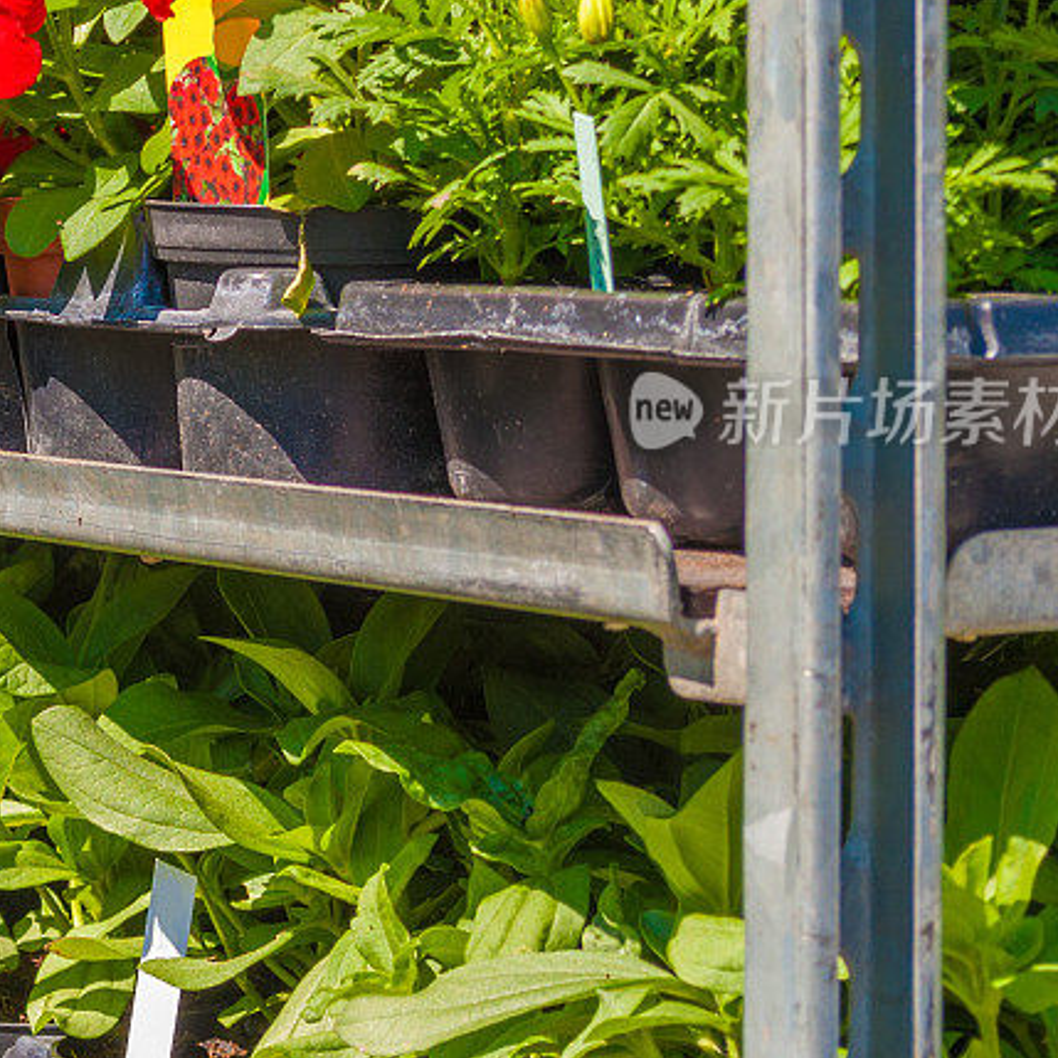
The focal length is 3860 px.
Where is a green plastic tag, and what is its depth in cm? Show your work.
Location: (593, 205)
Endpoints: (583, 114), (602, 292)
Apparent size = √((602 − 583)² + (292 − 114)²) = 179 px
Actual size ≈ 7.9 cm
Distance from the camera = focal length × actual size / apparent size = 3860 × 7.9 / 179 = 170.4 cm
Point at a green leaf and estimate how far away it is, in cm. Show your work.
Location: (487, 1000)
Endpoints: (341, 1034), (659, 967)
Apparent size = √((659 − 341)² + (1034 − 967)²) = 325 px
Actual size ≈ 14.7 cm
Distance from the camera = focal length × actual size / apparent size = 3860 × 14.7 / 325 = 174.6 cm
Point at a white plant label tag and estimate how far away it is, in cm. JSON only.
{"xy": [161, 945], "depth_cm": 202.2}
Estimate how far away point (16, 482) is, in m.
1.96
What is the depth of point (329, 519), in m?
1.76
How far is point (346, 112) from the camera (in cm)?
182.6
